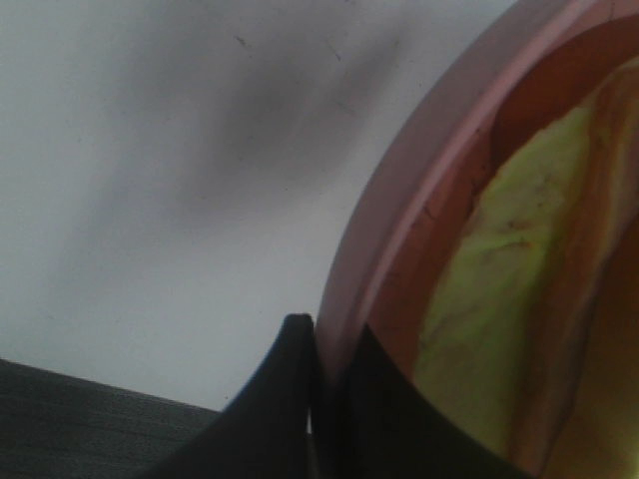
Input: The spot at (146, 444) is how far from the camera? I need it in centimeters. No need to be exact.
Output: 25 cm
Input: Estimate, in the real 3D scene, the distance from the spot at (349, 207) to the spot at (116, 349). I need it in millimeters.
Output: 130 mm
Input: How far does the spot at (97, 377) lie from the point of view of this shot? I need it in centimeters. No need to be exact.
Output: 23 cm
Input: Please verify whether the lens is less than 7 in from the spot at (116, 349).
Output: No
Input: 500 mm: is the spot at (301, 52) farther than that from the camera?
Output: No
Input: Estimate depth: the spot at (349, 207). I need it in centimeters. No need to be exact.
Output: 26 cm
